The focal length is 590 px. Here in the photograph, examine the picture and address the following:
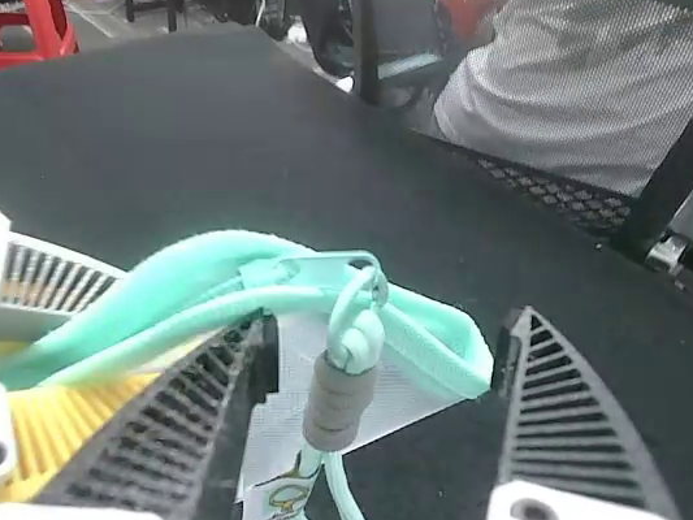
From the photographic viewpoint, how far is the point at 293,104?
621mm

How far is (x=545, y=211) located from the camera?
54.5 cm

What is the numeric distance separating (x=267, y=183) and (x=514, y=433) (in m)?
0.44

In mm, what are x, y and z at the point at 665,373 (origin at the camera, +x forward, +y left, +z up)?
(422, -220, -78)

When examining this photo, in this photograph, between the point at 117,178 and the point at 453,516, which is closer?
the point at 453,516

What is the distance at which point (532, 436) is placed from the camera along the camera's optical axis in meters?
0.09

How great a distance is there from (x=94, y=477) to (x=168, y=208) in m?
0.41

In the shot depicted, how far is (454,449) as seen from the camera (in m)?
0.35

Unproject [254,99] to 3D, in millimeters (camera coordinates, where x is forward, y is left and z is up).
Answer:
(619, 98, 170)

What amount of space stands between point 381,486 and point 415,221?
239 millimetres

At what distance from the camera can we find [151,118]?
0.57 meters

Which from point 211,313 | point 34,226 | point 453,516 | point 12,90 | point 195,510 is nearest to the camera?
point 195,510

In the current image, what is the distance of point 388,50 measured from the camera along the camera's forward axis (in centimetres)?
71.6

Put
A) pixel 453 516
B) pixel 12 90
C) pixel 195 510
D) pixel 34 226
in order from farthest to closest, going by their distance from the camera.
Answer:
pixel 12 90 → pixel 34 226 → pixel 453 516 → pixel 195 510

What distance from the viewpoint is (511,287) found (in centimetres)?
46.3

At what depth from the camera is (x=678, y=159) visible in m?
0.54

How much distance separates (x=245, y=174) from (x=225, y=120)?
0.09 meters

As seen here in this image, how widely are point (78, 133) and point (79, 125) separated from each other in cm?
1.3

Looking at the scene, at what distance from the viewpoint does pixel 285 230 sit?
1.557 ft

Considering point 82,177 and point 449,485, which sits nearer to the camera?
point 449,485

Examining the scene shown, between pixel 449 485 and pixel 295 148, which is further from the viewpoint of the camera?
pixel 295 148

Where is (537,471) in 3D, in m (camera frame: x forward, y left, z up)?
(0.087, -0.027, -0.030)

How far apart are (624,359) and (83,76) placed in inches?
22.33
